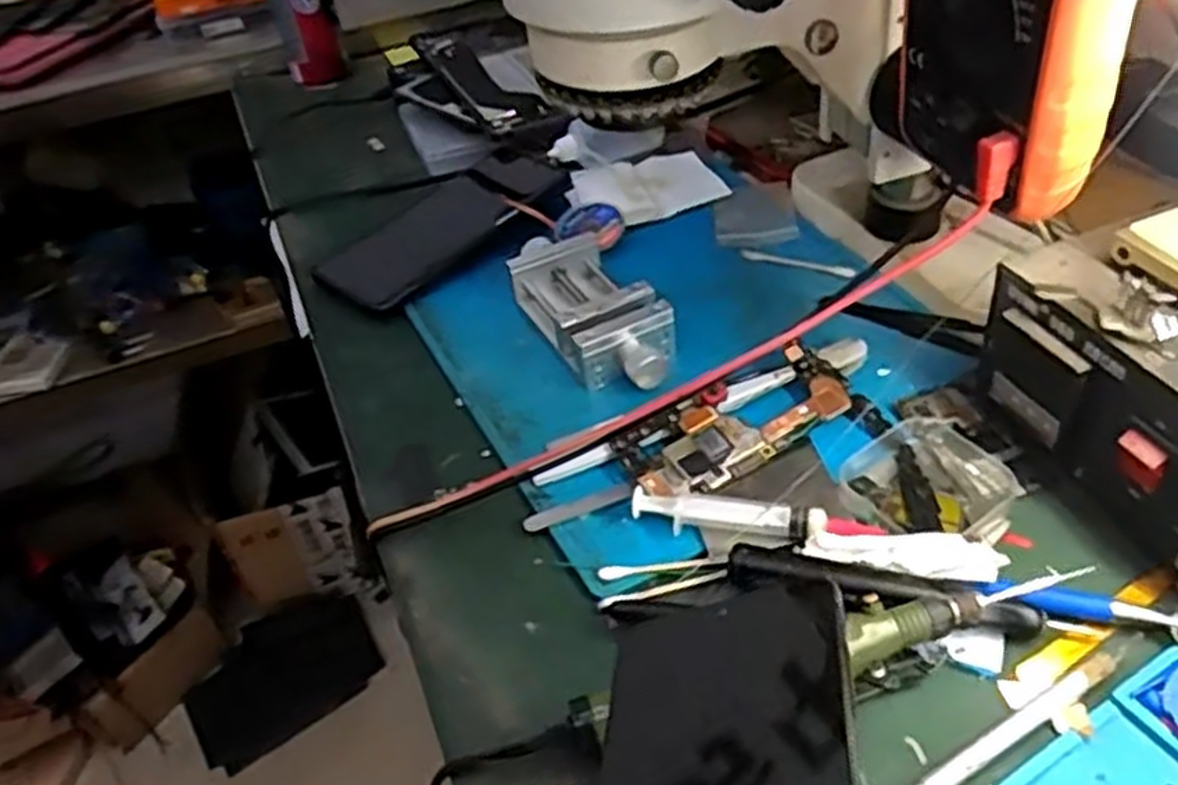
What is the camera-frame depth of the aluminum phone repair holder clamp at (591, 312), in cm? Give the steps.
Opposite edges: (535, 239), (657, 388)
Physical size across the view: about 10.8 cm
Apparent size = sqrt((657 - 535)^2 + (388 - 239)^2) = 193 px
Focal length: about 960 px
Distance from the camera = focal length * physical size / apparent size = 960 * 10.8 / 193 = 53.7 cm
